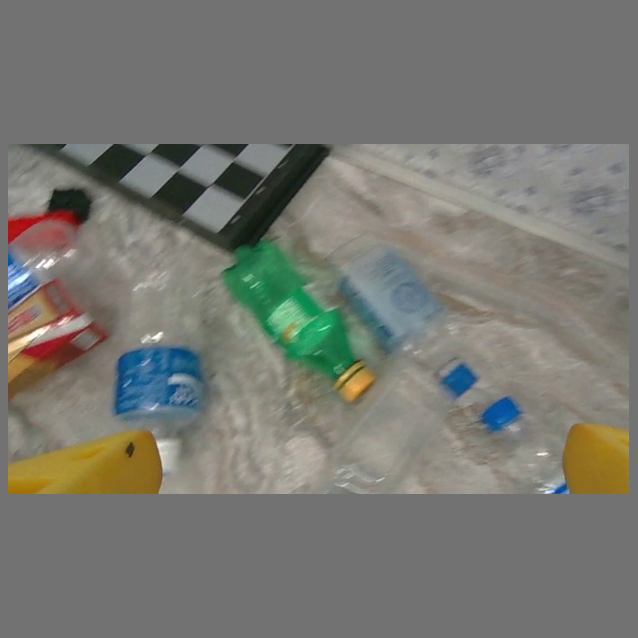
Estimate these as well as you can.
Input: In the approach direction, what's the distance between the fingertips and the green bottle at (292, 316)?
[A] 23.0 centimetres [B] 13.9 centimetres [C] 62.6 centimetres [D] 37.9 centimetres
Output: [A]
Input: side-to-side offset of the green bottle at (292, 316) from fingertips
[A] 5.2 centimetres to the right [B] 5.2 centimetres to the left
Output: [B]
